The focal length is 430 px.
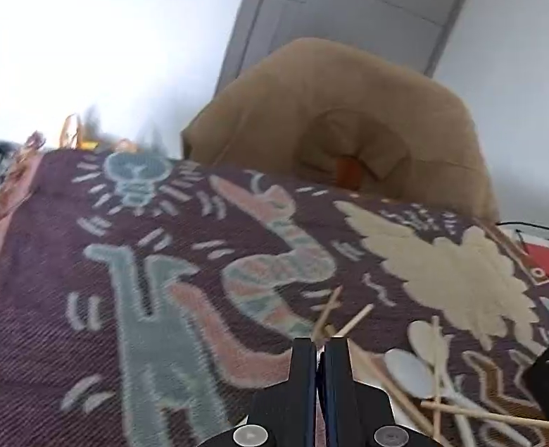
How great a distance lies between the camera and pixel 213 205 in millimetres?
463

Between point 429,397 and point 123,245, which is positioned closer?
point 429,397

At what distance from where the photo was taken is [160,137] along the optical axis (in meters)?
1.767

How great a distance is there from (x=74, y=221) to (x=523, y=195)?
1270mm

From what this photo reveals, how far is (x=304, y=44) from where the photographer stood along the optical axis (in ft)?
2.470

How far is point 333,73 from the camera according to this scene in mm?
746

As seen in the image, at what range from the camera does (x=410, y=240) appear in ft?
1.733

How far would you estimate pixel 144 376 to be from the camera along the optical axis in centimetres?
26.6

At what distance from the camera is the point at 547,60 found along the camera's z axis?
112.5cm

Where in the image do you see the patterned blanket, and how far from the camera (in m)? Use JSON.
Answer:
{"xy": [187, 283], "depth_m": 0.353}

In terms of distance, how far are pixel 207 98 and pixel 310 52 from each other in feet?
3.397

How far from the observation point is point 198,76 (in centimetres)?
164.5

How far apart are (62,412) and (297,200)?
0.371 metres

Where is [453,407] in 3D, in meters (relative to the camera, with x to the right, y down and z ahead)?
(0.139, 0.145, 0.300)

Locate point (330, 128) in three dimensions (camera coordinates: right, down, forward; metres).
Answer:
(0.098, -0.168, 0.754)

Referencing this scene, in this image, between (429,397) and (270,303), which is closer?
(429,397)

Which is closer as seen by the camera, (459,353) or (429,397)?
(429,397)

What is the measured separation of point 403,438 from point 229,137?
2.204ft
